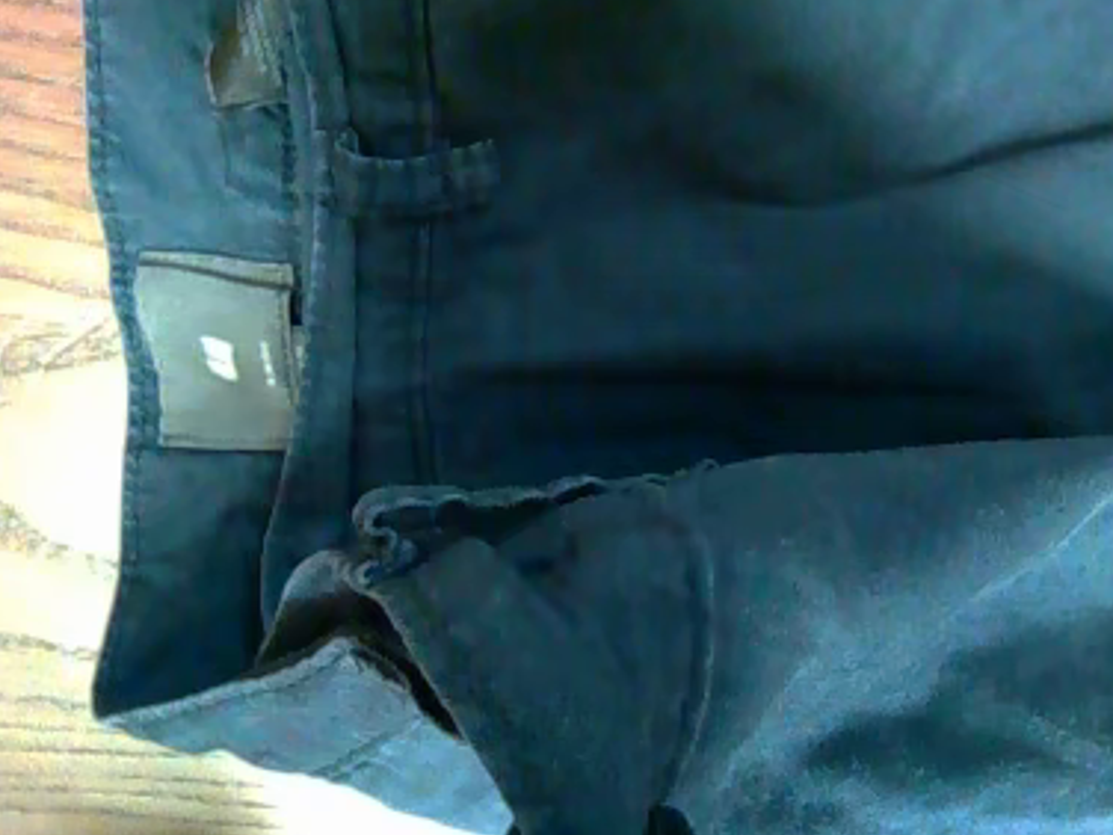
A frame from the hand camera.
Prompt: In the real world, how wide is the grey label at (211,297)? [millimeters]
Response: 29 millimeters

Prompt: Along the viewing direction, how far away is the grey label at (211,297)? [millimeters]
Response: 195 millimeters

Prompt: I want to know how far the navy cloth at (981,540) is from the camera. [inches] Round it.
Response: 8 inches

